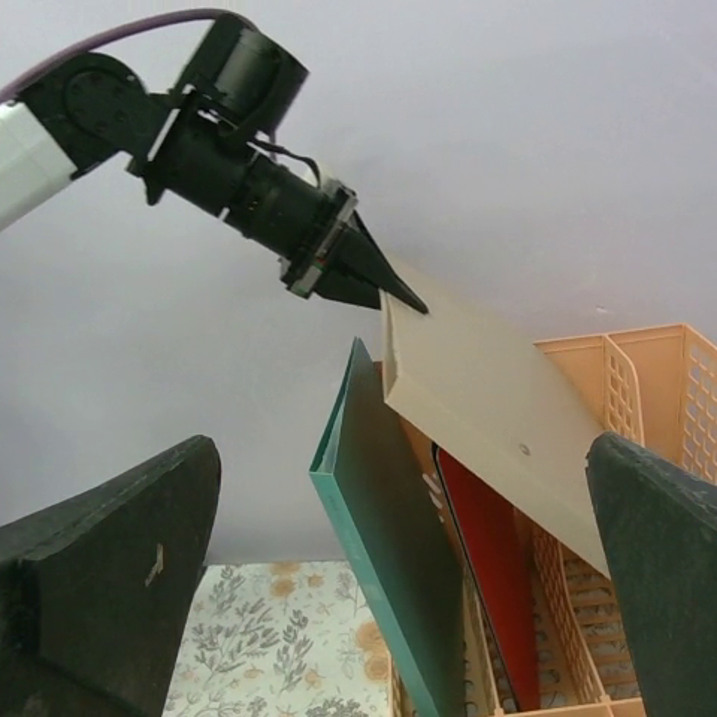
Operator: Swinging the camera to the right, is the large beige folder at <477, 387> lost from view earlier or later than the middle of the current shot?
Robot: later
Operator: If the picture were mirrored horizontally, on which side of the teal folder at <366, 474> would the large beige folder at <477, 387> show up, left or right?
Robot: left
